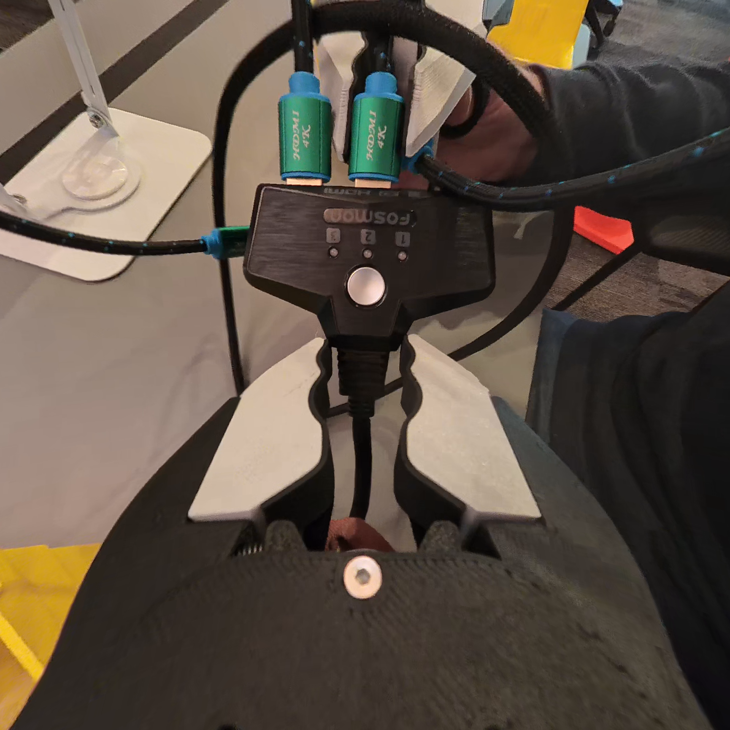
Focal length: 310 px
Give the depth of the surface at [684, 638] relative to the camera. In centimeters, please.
~19.9 cm
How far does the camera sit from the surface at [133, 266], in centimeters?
~30.5 cm
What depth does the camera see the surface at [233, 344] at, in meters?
~0.271 m
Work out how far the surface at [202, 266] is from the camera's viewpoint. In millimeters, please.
~309 mm
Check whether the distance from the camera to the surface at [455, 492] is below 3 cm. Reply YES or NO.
NO
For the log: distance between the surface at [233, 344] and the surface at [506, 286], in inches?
~10.8 in
